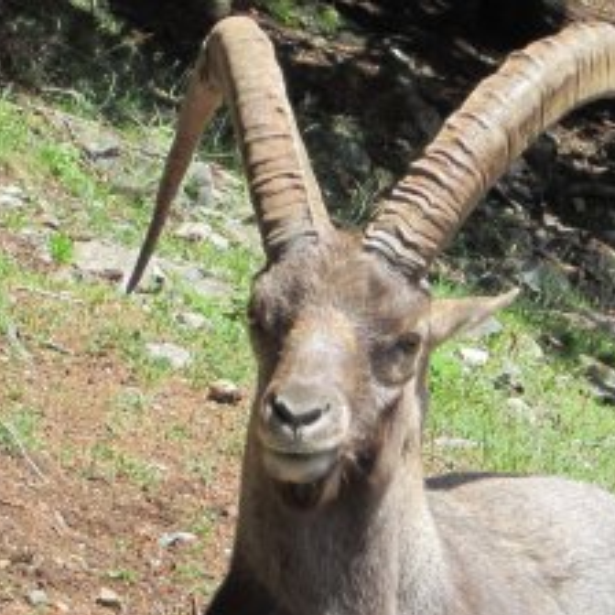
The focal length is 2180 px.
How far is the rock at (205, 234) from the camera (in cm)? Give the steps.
Edges: (174, 230), (229, 247)
Actual span: about 36.1 cm
Span in pixels = sqrt((229 - 174)^2 + (247 - 230)^2) = 58 px
Distance from the camera = focal length * actual span / span in pixels = 2180 * 36.1 / 58 = 1356.9 cm
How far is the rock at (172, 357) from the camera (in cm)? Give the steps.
Edges: (146, 344), (191, 364)
Actual span: about 26.3 cm
Span in pixels = sqrt((191 - 146)^2 + (364 - 344)^2) = 49 px
Distance from the camera = focal length * actual span / span in pixels = 2180 * 26.3 / 49 = 1170.1 cm
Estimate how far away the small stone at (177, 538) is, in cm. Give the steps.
Edges: (157, 542), (196, 534)
Actual span: about 17.2 cm
Span in pixels = sqrt((196 - 157)^2 + (542 - 534)^2) = 40 px
Distance from the camera = focal length * actual span / span in pixels = 2180 * 17.2 / 40 = 937.4 cm
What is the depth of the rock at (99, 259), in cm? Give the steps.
Edges: (73, 252), (133, 267)
Actual span: about 36.0 cm
Span in pixels = sqrt((133 - 73)^2 + (267 - 252)^2) = 62 px
Distance from the camera = focal length * actual span / span in pixels = 2180 * 36.0 / 62 = 1265.8 cm
